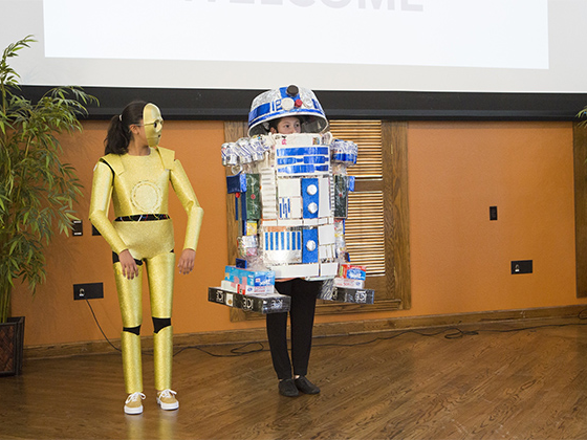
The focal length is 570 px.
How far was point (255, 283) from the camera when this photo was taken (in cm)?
248

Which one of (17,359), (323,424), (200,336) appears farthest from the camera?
(200,336)

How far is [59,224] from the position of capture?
3226 mm

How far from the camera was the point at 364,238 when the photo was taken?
415 centimetres

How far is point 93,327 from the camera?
12.4ft

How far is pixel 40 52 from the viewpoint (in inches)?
143

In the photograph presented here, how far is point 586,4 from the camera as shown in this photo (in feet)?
14.6

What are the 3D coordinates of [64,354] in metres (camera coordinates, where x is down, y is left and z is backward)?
(0.87, 1.48, -3.72)

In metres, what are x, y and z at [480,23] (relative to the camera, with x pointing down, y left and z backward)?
(-1.47, -1.40, -4.29)

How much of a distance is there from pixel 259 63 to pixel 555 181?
2.47 meters

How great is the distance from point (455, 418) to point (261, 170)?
1364 mm

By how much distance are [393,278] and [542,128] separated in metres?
1.67

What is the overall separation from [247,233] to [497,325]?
2434mm

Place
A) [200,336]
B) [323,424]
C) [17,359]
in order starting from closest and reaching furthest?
1. [323,424]
2. [17,359]
3. [200,336]

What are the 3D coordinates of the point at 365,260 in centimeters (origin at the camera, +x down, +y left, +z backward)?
(29, -52, -415)

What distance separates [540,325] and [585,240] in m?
0.83

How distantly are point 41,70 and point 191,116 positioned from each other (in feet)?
3.16

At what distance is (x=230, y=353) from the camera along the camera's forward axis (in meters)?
3.66

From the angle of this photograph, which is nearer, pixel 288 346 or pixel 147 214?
pixel 147 214

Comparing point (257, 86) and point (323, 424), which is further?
point (257, 86)

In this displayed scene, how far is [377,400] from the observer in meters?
2.67

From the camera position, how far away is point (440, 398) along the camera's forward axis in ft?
8.75

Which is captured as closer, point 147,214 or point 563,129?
point 147,214
